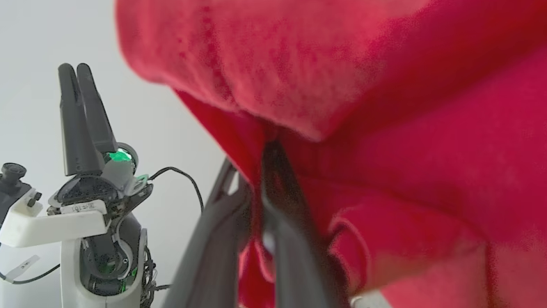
### What distance separates the point at [94, 211] from the camera? [meters]
Maybe 0.243m.

### What distance separates the point at [31, 14] from the camera? [meters]
Maybe 0.571m.

### What distance separates the point at [6, 118] from the camera? [meters]
Maybe 0.629m.

### What distance separates the point at [102, 275] from the camera? [meters]
Maybe 0.274m.

### What distance separates the point at [50, 28] from the camera? [meters]
Maybe 0.587m.

### What distance separates the point at [9, 12] from the camera? [meters]
Maybe 0.563m.

